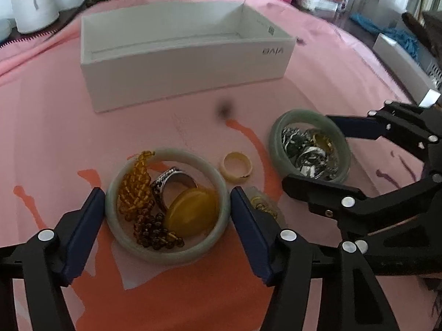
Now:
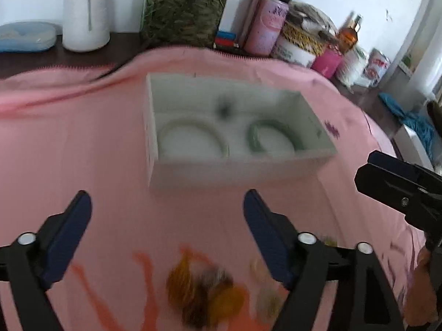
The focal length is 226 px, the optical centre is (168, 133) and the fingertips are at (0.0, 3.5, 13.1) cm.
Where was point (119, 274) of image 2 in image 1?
[67, 196]
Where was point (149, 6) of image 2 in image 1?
out of view
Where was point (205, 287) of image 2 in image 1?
[160, 191]
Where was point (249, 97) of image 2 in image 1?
[192, 15]
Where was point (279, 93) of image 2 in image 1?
[223, 7]
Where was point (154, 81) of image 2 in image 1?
[86, 19]
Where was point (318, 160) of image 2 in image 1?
[275, 52]
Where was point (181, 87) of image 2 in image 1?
[115, 20]
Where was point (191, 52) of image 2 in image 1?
out of view
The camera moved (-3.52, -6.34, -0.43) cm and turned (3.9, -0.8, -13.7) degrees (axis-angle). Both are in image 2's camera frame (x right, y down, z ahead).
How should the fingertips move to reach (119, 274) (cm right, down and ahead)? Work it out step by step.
Match in image 1: (67, 196)
Lens distortion: too large to triangulate
Depth by eye ≈ 12.9 cm
Right of the camera ≈ -3.3 cm
Down from the camera ≈ 9.5 cm
Offset = (right, down, depth) − fingertips = (-3.3, 9.5, 12.9) − (0.0, 3.5, 13.1) = (-3.3, 6.0, -0.2) cm
If I closed now, would that point be between the fingertips? no
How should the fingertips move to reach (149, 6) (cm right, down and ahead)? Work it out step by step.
Match in image 1: out of view, so can't triangulate
Depth by eye ≈ 28.3 cm
Right of the camera ≈ -2.6 cm
Down from the camera ≈ -18.0 cm
Offset = (right, down, depth) − fingertips = (-2.6, -18.0, 28.3) − (0.0, 3.5, 13.1) = (-2.6, -21.5, 15.2) cm
If I closed now, would that point be between the fingertips? no
